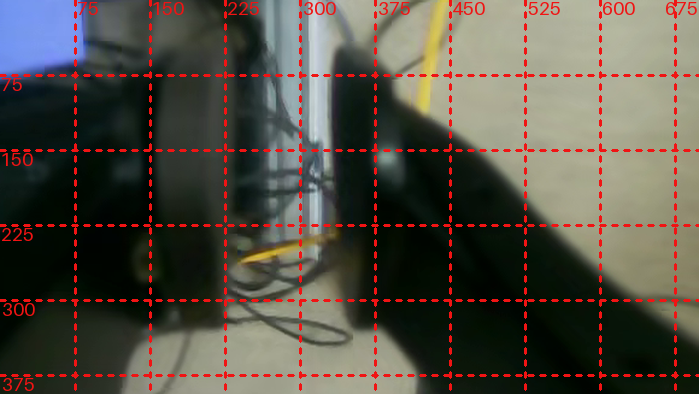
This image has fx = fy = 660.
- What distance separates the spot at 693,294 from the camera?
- 545 millimeters.
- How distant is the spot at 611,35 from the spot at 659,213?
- 141 millimeters.
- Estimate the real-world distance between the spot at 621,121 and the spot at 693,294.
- 145 millimeters.
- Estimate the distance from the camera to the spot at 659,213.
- 532 millimeters.
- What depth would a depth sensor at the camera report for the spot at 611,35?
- 501 millimeters.
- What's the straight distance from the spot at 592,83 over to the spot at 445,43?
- 112 millimeters.
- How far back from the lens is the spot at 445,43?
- 520 millimeters.
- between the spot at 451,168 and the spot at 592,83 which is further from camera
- The spot at 592,83.
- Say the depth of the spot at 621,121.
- 518 millimeters.
